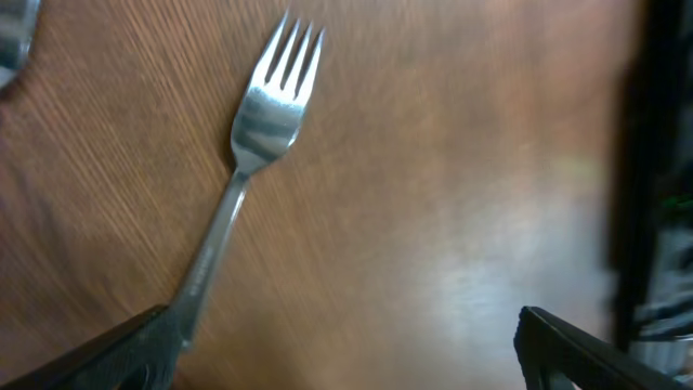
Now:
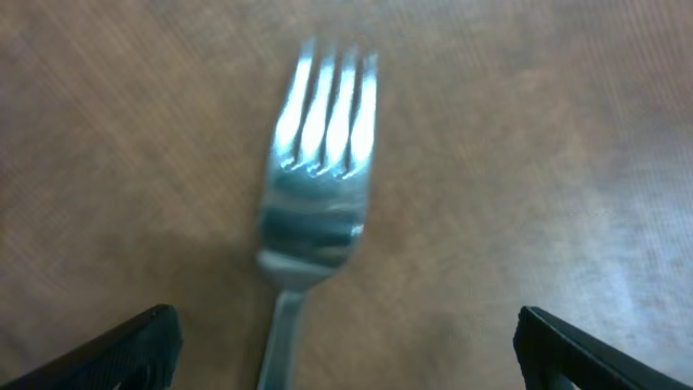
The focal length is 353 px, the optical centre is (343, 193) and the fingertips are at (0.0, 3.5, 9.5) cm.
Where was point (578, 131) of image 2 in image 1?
[431, 112]
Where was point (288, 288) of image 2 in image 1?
[241, 167]
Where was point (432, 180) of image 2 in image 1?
[344, 121]
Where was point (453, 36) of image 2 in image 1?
[373, 35]
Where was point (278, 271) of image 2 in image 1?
[238, 155]
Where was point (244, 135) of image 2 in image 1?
[232, 63]
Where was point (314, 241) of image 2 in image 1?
[265, 138]
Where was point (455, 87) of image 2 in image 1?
[367, 66]
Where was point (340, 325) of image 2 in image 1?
[267, 205]
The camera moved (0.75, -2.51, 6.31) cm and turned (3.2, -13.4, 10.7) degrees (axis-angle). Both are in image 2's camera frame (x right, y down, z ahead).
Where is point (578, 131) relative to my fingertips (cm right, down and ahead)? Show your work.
In image 1: (431, 112)
Lens distortion: small
Without the rotation = (431, 112) rotated by (-3.2, 13.4, -10.7) degrees = (507, 102)
Shift in x = 507 − 578 = -71 px
Pixels from centre = 507 − 343 = 164 px
Depth = (focal length × move right − pixels from centre × move ahead) ÷ shift = (353 × 0.75 − 164 × 6.31) ÷ (-71) = (264.75 − 1034.84) ÷ (-71) = -770.09 ÷ (-71) = 10.8 cm
Right of the camera = (x − centre x) × depth ÷ focal length = (578 − 343) × 10.8 ÷ 353 = 7.2 cm
Down from the camera = (y − centre y) × depth ÷ focal length = (131 − 193) × 10.8 ÷ 353 = -1.9 cm
From the fingertips = (right, down, depth) − fingertips = (7.2, -1.9, 10.8) − (0.0, 3.5, 9.5) = (7.2, -5.4, 1.3) cm
Between the fingers? no
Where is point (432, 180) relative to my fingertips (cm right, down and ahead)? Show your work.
In image 1: (344, 121)
Lens distortion: small
Without the rotation = (344, 121) rotated by (-3.2, 13.4, -10.7) degrees = (415, 133)
Shift in y = 133 − 180 = -47 px
Pixels from centre = 133 − 193 = -60 px
Depth = (focal length × move down − pixels from centre × move ahead) ÷ shift = (353 × (-2.51) − (-60) × 6.31) ÷ (-47) = (-886.03 − (-378.6)) ÷ (-47) = -507.43 ÷ (-47) = 10.8 cm
Right of the camera = (x − centre x) × depth ÷ focal length = (432 − 343) × 10.8 ÷ 353 = 2.7 cm
Down from the camera = (y − centre y) × depth ÷ focal length = (180 − 193) × 10.8 ÷ 353 = -0.4 cm
From the fingertips = (right, down, depth) − fingertips = (2.7, -0.4, 10.8) − (0.0, 3.5, 9.5) = (2.7, -3.9, 1.3) cm
Between the fingers? no
